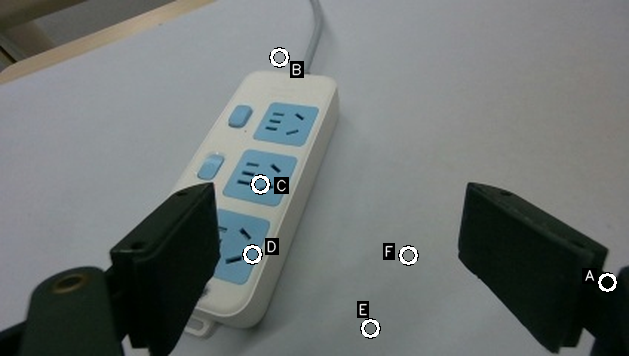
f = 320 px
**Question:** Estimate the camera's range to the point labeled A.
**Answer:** Depth: 6.3 centimeters.

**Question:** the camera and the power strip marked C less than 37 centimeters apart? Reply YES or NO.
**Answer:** YES.

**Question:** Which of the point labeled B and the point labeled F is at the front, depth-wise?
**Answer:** The point labeled F.

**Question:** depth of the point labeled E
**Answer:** Somewhere near 15.8 centimeters.

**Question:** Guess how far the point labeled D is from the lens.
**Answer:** It's 15.8 centimeters away.

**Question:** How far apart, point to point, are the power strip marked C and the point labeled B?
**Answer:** The distance is about 16.9 centimeters.

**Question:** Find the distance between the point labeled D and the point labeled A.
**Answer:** 13.0 centimeters or so.

